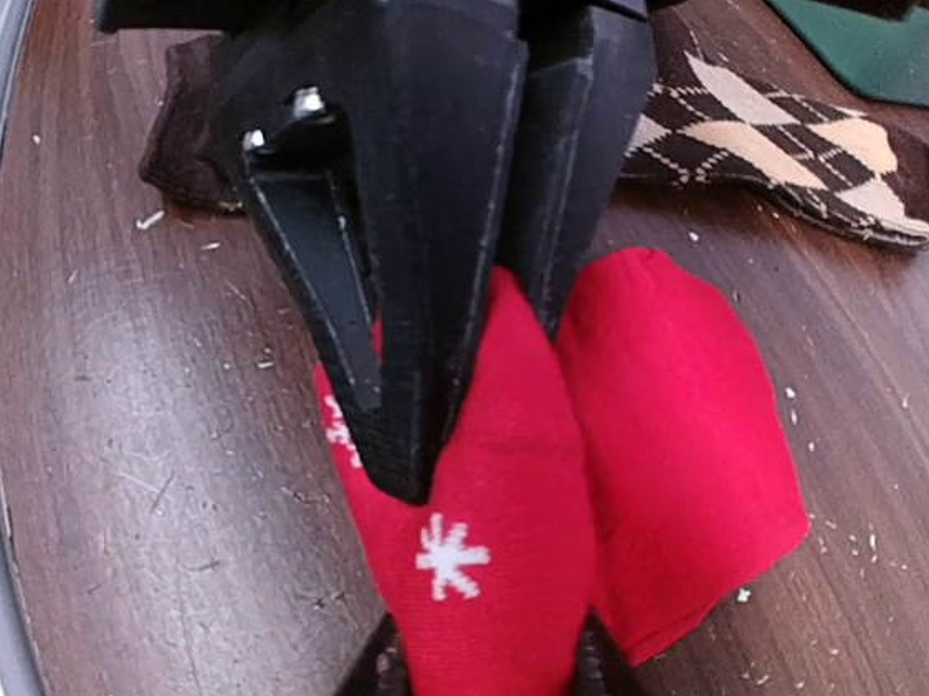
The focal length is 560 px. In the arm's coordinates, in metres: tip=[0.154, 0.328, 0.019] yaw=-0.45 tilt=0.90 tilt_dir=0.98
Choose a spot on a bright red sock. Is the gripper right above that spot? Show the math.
Bright red sock: pixel (693, 481)
Going straight down, the gripper lands at: (491, 630)
Error right in the picture ≈ 0.043 m
Error up in the picture ≈ 0.026 m
Picture right, in the arm's axes = (cos(yaw), sin(yaw)) = (cos(-0.45), sin(-0.45)) = (0.900, -0.435)
Picture up, in the arm's axes = (-sin(yaw), cos(yaw)) = (0.435, 0.900)
Move = error right · picture right + error up · picture up = 0.043 · (0.900, -0.435) + 0.026 · (0.435, 0.900) = (0.050, 0.005) m
Target = tip + move = (0.154, 0.328) + (0.050, 0.005) = (0.204, 0.333) m
Distance to move = √(0.050² + 0.005²) = 0.050 m
Lined up (within 0.02 m)? 0.050 ≥ 0.02, so no
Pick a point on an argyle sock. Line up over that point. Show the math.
Argyle sock: pixel (850, 174)
Going straight down, the gripper lands at: (491, 630)
Error right in the picture ≈ 0.146 m
Error up in the picture ≈ 0.139 m
Picture right, in the arm's axes = (cos(yaw), sin(yaw)) = (cos(-0.45), sin(-0.45)) = (0.900, -0.435)
Picture up, in the arm's axes = (-sin(yaw), cos(yaw)) = (0.435, 0.900)
Move = error right · picture right + error up · picture up = 0.146 · (0.900, -0.435) + 0.139 · (0.435, 0.900) = (0.192, 0.062) m
Target = tip + move = (0.154, 0.328) + (0.192, 0.062) = (0.346, 0.390) m
Distance to move = √(0.192² + 0.062²) = 0.202 m
Lined up before the move (within 0.02 m)? 0.202 ≥ 0.02, so no
